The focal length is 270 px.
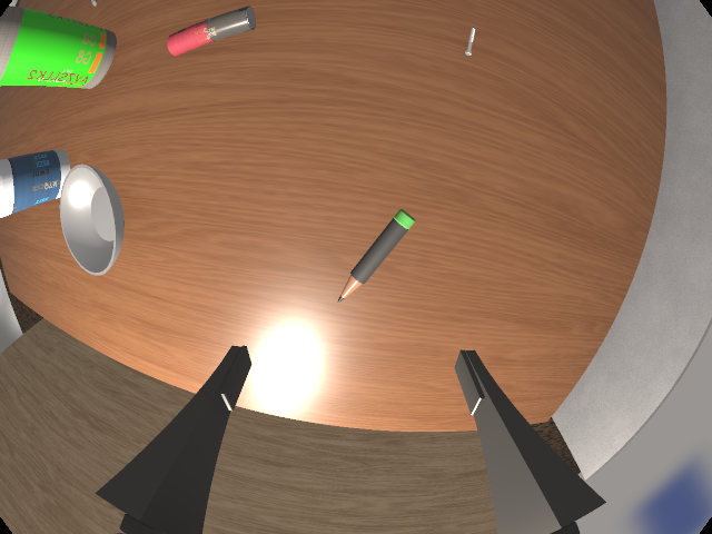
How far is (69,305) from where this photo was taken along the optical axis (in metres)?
0.242

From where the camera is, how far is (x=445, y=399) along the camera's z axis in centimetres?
26.7

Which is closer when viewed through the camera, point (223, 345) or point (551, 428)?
point (223, 345)

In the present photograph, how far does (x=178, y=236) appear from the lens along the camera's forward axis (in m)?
0.202

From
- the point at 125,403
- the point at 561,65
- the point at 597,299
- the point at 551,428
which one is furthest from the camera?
the point at 551,428

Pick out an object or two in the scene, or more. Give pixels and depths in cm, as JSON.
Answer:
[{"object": "battery", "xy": [211, 30], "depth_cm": 12.2}, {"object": "marker", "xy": [378, 251], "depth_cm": 19.0}, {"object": "bolt", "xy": [471, 42], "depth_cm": 13.7}, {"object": "bowl", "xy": [91, 218], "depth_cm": 18.9}]

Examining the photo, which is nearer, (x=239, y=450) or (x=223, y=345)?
(x=223, y=345)

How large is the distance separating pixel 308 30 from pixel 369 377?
1.004 feet

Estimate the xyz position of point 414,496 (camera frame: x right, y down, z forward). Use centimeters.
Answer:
(8.8, 34.5, 29.7)

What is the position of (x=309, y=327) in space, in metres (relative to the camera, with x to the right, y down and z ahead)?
(-0.041, 0.053, 0.232)

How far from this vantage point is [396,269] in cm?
20.9

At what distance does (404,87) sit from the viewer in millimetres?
158

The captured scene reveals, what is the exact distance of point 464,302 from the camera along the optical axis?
219 millimetres

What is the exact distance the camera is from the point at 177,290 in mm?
222

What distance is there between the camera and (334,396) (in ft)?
0.872

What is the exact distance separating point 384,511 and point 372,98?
47.7cm

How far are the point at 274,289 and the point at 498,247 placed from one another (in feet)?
0.621

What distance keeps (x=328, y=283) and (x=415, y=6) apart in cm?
23.2
